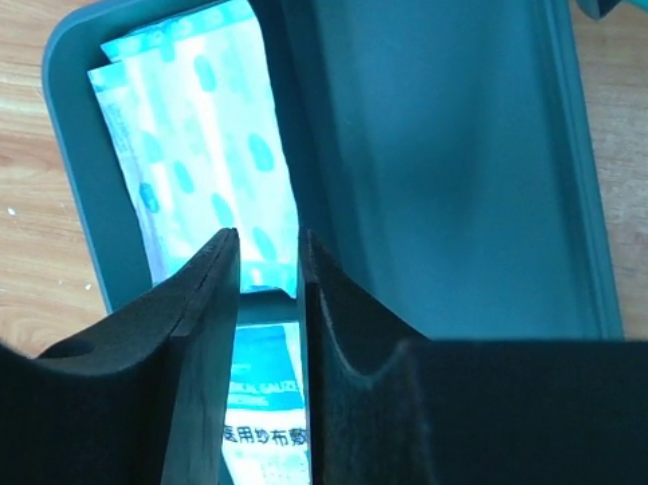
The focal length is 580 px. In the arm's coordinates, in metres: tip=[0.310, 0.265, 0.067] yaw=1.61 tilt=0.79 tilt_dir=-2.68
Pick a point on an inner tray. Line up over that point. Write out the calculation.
Inner tray: pixel (411, 6)
Spot straight below the gripper: (315, 214)
Error right in the picture ≈ 0.027 m
Error up in the picture ≈ 0.063 m
Picture right, in the arm's axes = (cos(yaw), sin(yaw)) = (cos(1.61), sin(1.61)) = (-0.039, 0.999)
Picture up, in the arm's axes = (-sin(yaw), cos(yaw)) = (-0.999, -0.039)
Move = error right × picture right + error up × picture up = 0.027 × (-0.039, 0.999) + 0.063 × (-0.999, -0.039) = (-0.064, 0.025) m
New position = tip + move = (0.310, 0.265) + (-0.064, 0.025) = (0.246, 0.290) m
Length of the move = √((-0.064)² + 0.025²) = 0.069 m
Already lined up (within 0.02 m)? 0.069 ≥ 0.02, so no
